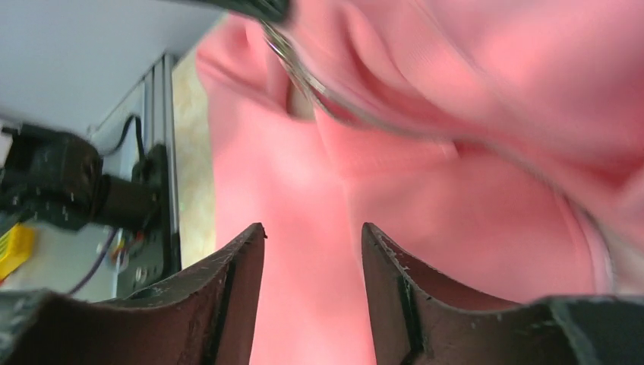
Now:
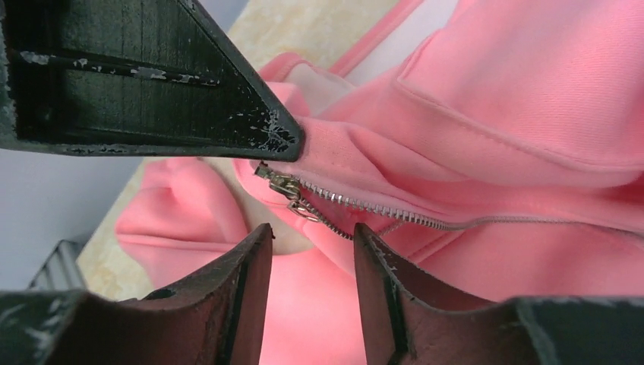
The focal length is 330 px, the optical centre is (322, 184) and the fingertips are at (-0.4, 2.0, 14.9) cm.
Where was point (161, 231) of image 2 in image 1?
[227, 67]
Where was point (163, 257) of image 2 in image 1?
[217, 91]
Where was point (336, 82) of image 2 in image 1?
out of view
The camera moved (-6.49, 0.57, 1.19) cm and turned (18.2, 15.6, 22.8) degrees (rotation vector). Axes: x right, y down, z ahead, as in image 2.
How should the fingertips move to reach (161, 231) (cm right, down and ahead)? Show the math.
Match in image 1: (227, 67)
Lens distortion: small
With the camera's turn undone = (227, 67) rotated by (-18.2, -15.6, -22.8) degrees = (105, 234)
Shift in x = 105 - 161 = -56 px
Pixels from centre = 105 - 322 = -217 px
Depth = (focal length × move right - pixels from centre × move ahead) / shift = (330 × (-6.49) - (-217) × 1.19) / (-56) = (-2141.7 - (-258.23)) / (-56) = -1883.47 / (-56) = 33.6 cm
Right of the camera = (x - centre x) × depth / focal length = (161 - 322) × 33.6 / 330 = -16.4 cm
Down from the camera = (y - centre y) × depth / focal length = (231 - 184) × 33.6 / 330 = 4.8 cm
From the fingertips = (right, down, depth) - fingertips = (-16.4, 4.8, 33.6) - (-0.4, 2.0, 14.9) = (-16.0, 2.8, 18.7) cm
If I closed now, would that point be between the fingertips? no
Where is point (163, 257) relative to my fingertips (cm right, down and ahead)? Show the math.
Match in image 1: (217, 91)
Lens distortion: small
With the camera's turn undone = (217, 91) rotated by (-18.2, -15.6, -22.8) degrees = (99, 264)
Shift in x = 99 - 163 = -64 px
Pixels from centre = 99 - 322 = -223 px
Depth = (focal length × move right - pixels from centre × move ahead) / shift = (330 × (-6.49) - (-223) × 1.19) / (-64) = (-2141.7 - (-265.37)) / (-64) = -1876.33 / (-64) = 29.3 cm
Right of the camera = (x - centre x) × depth / focal length = (163 - 322) × 29.3 / 330 = -14.1 cm
Down from the camera = (y - centre y) × depth / focal length = (257 - 184) × 29.3 / 330 = 6.5 cm
From the fingertips = (right, down, depth) - fingertips = (-14.1, 6.5, 29.3) - (-0.4, 2.0, 14.9) = (-13.7, 4.5, 14.4) cm
If I closed now, would that point be between the fingertips? no
